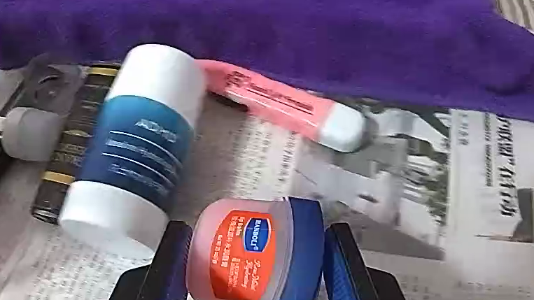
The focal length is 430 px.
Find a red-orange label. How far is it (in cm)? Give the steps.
Position in the image: (243, 247)
Opposite edges: (211, 255), (274, 258)
Apparent size = sqrt((274 - 211)^2 + (258 - 255)^2) = 63 px
Actual size ≈ 1.6 cm
Distance from the camera = focal length * actual size / apparent size = 430 * 1.6 / 63 = 10.9 cm
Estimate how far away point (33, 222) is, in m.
0.160
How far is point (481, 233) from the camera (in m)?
0.139
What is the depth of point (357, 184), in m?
0.158
